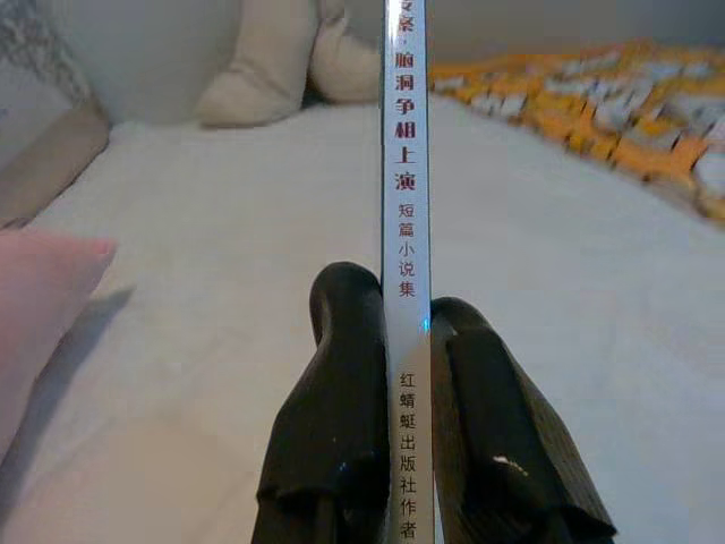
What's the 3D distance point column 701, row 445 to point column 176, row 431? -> Estimated: 32.5 centimeters.
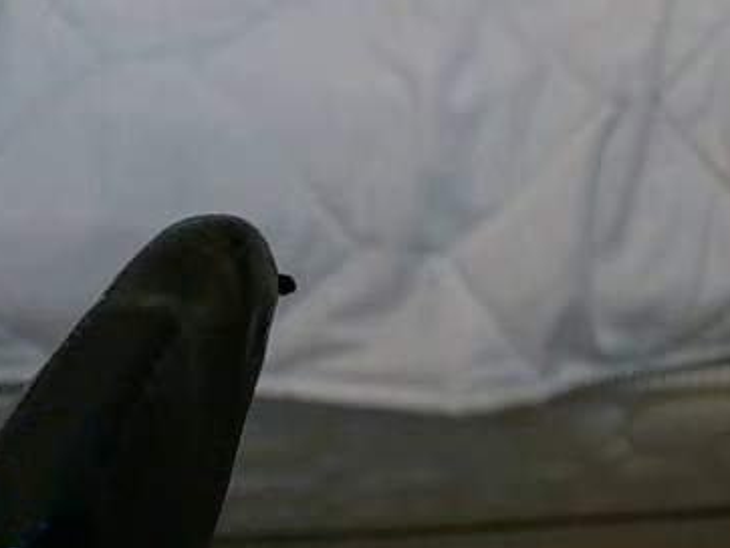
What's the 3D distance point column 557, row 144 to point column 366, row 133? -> Estimated: 7.8 centimeters.
